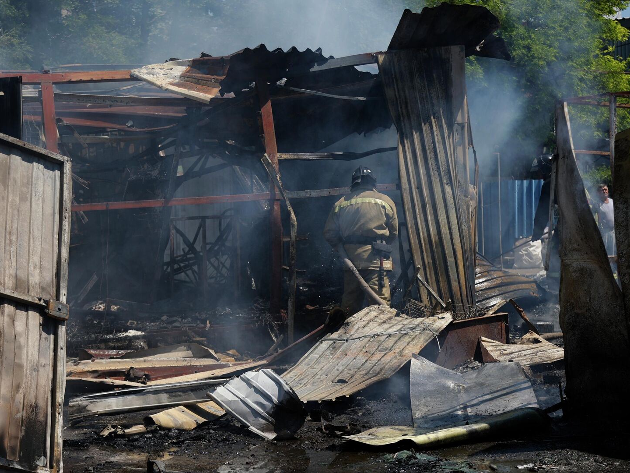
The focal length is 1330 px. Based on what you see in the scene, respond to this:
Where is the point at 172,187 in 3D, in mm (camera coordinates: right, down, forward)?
(-2083, -714, 19428)

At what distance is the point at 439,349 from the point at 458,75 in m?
5.05

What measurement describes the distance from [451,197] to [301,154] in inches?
83.7

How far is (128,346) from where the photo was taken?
17400 millimetres

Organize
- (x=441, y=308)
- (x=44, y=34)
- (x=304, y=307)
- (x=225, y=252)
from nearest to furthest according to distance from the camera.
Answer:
(x=441, y=308), (x=304, y=307), (x=225, y=252), (x=44, y=34)

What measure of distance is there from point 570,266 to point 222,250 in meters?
13.2

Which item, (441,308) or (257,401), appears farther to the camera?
(441,308)

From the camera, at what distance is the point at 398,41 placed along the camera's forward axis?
55.5 ft

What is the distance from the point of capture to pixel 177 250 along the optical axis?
26.5 m

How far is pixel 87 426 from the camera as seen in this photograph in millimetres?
11841

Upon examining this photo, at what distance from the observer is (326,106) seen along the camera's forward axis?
18.8m

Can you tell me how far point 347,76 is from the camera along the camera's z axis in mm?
18153

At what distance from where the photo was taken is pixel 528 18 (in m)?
29.9

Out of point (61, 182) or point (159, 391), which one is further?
point (159, 391)

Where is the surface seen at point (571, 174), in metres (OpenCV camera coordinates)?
(1.87, -0.45, 9.65)

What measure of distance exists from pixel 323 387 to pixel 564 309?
9.40 ft

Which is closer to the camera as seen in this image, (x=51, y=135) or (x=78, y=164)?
(x=51, y=135)

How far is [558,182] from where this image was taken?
33.1 feet

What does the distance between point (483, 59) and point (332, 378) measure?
63.3 feet

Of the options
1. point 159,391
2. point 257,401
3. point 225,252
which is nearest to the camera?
point 257,401

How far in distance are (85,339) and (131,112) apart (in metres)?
5.28

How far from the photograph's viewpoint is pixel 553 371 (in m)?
13.4

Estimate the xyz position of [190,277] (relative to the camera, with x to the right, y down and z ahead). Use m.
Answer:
(-2.30, 0.77, 24.62)
